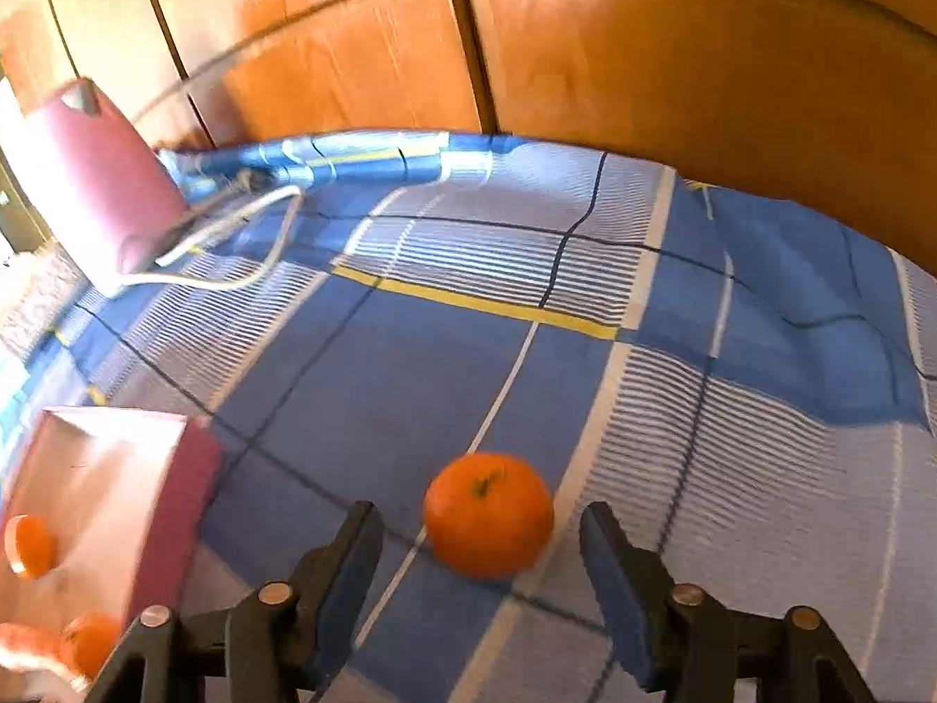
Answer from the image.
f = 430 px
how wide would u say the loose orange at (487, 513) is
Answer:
3.9 cm
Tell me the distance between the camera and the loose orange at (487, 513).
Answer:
11.5 cm
